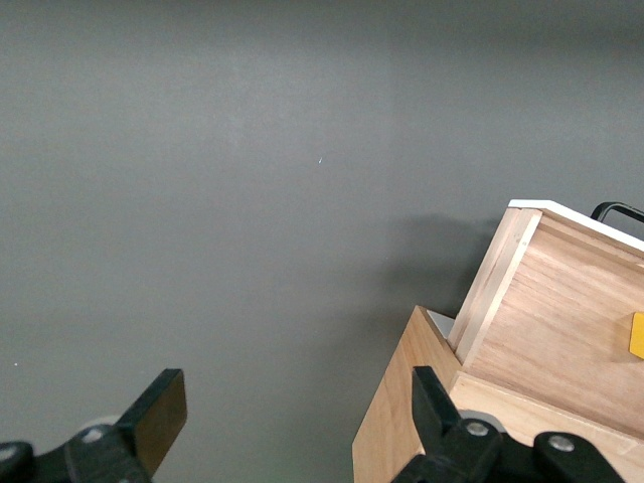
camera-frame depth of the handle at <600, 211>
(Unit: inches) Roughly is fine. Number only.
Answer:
16
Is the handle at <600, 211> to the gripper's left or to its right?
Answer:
right
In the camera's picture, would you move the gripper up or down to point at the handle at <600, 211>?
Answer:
up
